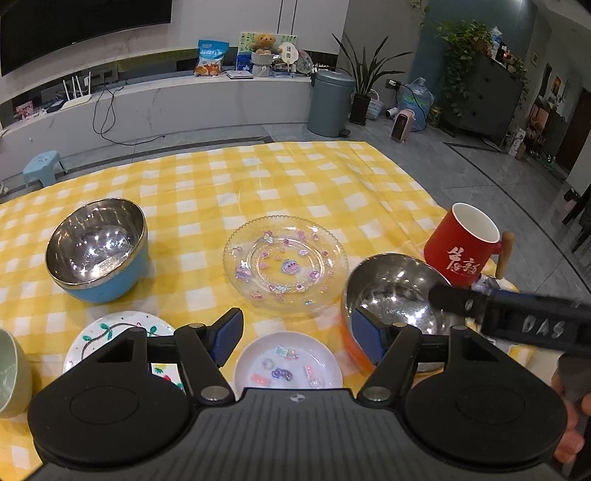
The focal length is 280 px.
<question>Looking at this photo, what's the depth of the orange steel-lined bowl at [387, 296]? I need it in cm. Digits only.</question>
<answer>26.1</answer>
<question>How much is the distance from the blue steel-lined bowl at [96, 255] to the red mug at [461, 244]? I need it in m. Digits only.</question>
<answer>0.434</answer>
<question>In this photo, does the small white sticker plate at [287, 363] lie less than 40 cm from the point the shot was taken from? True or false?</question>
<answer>true</answer>
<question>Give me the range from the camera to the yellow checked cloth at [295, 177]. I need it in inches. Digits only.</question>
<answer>18.5</answer>
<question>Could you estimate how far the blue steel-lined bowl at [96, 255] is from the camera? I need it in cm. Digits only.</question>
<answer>25.2</answer>
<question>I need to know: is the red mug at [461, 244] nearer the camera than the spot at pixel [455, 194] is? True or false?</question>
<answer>true</answer>
